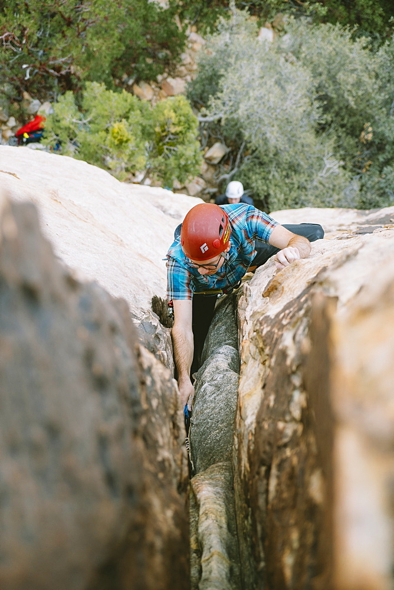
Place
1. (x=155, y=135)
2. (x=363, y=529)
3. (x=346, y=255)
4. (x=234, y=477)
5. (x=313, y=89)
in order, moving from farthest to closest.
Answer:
(x=313, y=89) → (x=155, y=135) → (x=234, y=477) → (x=346, y=255) → (x=363, y=529)

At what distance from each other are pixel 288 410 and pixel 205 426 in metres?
1.40

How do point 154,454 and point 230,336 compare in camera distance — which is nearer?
point 154,454

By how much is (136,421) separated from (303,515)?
0.73 metres

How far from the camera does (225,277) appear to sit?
4.16 metres

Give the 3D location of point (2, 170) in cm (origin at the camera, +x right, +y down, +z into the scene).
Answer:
(-216, -138, 436)

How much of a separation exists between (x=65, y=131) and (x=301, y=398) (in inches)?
406

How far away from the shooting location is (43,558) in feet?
3.77

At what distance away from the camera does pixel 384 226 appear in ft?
16.5

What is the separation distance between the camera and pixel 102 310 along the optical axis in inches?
59.9

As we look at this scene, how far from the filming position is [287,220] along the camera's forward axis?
23.9ft

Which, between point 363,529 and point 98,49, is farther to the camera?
point 98,49

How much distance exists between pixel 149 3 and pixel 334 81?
6.78m

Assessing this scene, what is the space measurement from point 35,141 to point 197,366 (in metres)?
9.19

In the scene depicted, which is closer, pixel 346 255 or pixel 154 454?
pixel 154 454

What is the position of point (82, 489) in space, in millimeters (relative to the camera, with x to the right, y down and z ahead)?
(-362, 615, 1241)

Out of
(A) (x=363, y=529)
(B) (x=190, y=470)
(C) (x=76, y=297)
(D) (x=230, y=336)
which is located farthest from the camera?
(D) (x=230, y=336)

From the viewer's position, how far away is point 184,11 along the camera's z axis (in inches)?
579

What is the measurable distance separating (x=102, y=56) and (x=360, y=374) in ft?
42.7

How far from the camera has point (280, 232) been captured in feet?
12.4

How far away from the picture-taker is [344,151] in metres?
14.2

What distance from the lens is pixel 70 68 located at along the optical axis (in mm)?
12180

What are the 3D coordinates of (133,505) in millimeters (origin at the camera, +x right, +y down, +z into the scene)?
(-228, 750, 1400)
